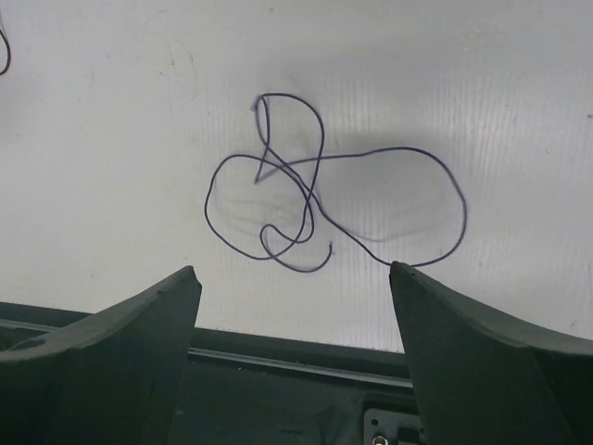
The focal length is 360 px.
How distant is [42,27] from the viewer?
11.38 inches

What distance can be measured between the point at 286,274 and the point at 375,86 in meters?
0.157

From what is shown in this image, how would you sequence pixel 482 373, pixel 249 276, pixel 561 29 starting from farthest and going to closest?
pixel 249 276 → pixel 561 29 → pixel 482 373

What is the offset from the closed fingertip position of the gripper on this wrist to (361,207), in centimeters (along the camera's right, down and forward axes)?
(4.8, -3.2, 11.5)

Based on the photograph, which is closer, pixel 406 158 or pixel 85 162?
pixel 406 158

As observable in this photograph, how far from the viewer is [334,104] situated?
0.248 metres

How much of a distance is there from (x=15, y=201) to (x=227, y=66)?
262 mm

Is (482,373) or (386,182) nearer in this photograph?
(482,373)

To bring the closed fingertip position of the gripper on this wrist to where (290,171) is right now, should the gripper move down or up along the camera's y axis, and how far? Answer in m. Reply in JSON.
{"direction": "up", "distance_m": 0.060}

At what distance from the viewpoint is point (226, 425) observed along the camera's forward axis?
0.360 meters

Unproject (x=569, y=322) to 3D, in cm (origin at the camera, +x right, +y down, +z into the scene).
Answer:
(18.9, 6.6, 24.9)

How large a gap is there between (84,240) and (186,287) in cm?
26.9

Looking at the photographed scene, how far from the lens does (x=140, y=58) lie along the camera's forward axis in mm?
275

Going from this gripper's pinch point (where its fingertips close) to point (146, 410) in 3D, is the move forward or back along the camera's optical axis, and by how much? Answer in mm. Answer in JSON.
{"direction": "back", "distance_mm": 54}

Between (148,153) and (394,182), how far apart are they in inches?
7.79

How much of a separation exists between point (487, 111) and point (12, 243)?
0.448m

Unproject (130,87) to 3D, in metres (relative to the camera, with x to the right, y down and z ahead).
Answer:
(-0.133, -0.111, 0.285)

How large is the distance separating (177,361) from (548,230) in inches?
9.44

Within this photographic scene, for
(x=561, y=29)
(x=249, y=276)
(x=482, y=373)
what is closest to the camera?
(x=482, y=373)

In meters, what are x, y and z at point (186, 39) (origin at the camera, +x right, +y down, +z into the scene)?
(-0.081, -0.137, 0.262)

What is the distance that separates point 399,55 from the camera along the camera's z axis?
229mm

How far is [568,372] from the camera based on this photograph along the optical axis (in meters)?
0.052

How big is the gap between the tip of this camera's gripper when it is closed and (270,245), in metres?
0.145

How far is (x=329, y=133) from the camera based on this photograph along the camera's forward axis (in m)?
0.255

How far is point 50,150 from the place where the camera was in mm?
323

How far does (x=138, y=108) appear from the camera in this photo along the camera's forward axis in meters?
0.288

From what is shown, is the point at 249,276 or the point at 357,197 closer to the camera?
the point at 357,197
